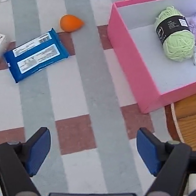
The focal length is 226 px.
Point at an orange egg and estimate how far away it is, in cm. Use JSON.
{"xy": [71, 22], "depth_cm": 49.0}
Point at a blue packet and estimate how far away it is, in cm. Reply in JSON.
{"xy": [36, 55], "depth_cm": 46.2}
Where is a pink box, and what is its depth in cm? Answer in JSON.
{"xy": [149, 87], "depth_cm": 36.3}
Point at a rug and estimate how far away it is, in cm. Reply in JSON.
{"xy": [41, 111], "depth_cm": 43.5}
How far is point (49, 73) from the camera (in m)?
0.47
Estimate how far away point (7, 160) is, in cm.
8.2
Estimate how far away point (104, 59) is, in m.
0.49
